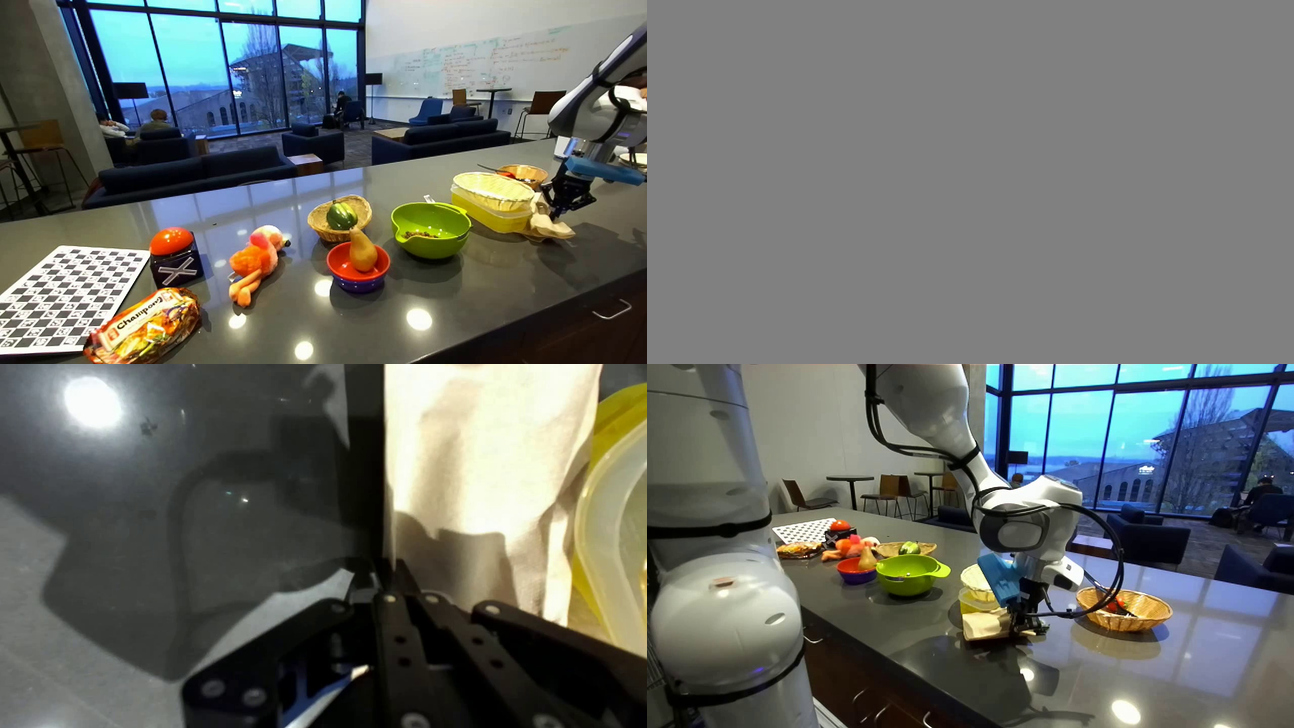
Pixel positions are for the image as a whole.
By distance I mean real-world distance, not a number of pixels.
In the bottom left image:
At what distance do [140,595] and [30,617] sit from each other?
0.047m

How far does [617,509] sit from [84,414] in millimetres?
207

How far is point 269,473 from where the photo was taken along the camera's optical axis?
173mm

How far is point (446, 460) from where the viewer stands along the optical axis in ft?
0.565

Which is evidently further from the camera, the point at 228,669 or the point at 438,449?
the point at 438,449

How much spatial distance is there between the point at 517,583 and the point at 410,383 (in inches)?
4.27

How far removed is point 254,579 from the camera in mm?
186

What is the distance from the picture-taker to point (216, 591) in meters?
0.183

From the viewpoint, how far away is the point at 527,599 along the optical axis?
184 mm

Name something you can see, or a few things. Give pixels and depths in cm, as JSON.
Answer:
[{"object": "brown paper", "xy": [485, 455], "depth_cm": 17.2}]

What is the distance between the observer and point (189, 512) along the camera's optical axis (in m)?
0.171

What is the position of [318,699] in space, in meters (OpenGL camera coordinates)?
(-0.002, -0.047, -0.113)

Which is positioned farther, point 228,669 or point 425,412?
point 425,412

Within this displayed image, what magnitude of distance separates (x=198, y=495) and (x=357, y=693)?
0.119m

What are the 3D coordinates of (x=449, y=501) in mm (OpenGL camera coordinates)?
(59, 21, -174)

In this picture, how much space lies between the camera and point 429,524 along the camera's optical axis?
0.583 feet

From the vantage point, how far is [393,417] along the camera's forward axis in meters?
0.167
